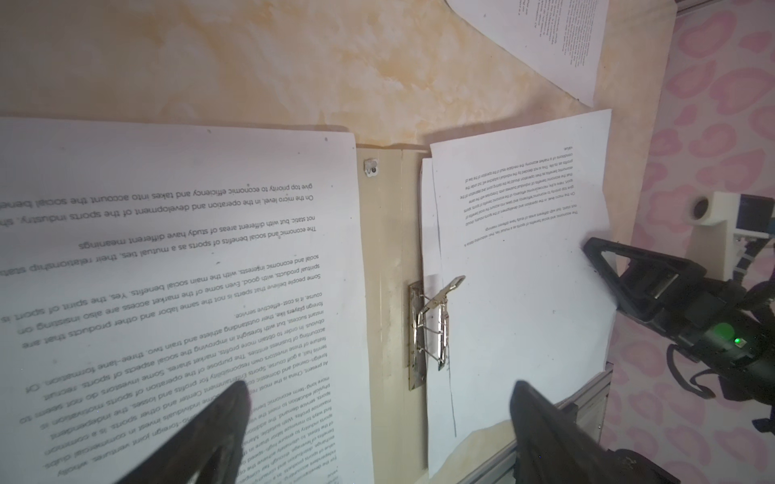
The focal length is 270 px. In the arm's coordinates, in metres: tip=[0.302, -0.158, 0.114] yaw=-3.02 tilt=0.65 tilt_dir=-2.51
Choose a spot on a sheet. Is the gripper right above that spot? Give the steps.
Sheet: at (181, 259)
Going straight down, the gripper lands at: (288, 301)
Error right in the picture ≈ -0.053 m
Error up in the picture ≈ 0.034 m
Picture right, in the arm's axes = (cos(yaw), sin(yaw)) = (cos(-3.02), sin(-3.02)) = (-0.993, -0.121)
Picture up, in the arm's axes = (-sin(yaw), cos(yaw)) = (0.121, -0.993)
Move = error right * picture right + error up * picture up = -0.053 * (-0.993, -0.121) + 0.034 * (0.121, -0.993) = (0.057, -0.027) m
Target = tip + move = (0.302, -0.158) + (0.057, -0.027) = (0.359, -0.185) m
Length of the move = sqrt(0.057^2 + (-0.027)^2) = 0.063 m
Lined up (within 0.02 m)? 0.063 >= 0.02, so no
